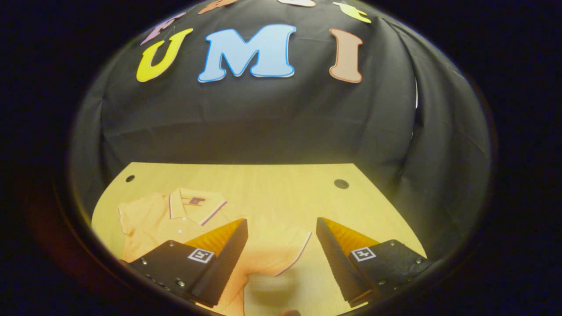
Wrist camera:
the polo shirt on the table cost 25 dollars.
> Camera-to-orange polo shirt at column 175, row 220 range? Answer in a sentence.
From the lens, the orange polo shirt at column 175, row 220 is about 243mm away.
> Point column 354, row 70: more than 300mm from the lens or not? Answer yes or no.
Yes.
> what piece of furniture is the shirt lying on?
table
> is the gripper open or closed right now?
it's open
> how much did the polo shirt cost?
25 dollars
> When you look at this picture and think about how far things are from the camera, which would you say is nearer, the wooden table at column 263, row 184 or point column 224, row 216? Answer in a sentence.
In this photo, of the wooden table at column 263, row 184 and point column 224, row 216, the one closer to the camera is point column 224, row 216.
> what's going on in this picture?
a two-fingered gripper is reaching over a light wooden table with a pale orange polo shirt laid on it. behind the table hangs a dark cloth with big colorful letters on it, including a blue m. the view is a round fisheye one with black edges.
